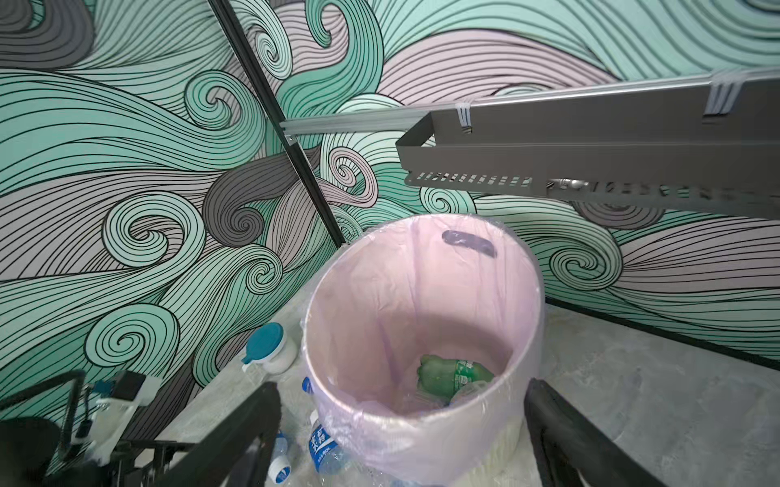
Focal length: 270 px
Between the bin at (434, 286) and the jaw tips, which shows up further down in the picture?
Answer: The jaw tips
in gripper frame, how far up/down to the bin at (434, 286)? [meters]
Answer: down: 0.192
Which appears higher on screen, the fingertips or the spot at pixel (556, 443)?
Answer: The fingertips
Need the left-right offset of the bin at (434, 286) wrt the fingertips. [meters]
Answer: right: 0.063
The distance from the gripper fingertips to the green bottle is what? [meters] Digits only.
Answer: 0.419
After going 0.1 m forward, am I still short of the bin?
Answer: Yep
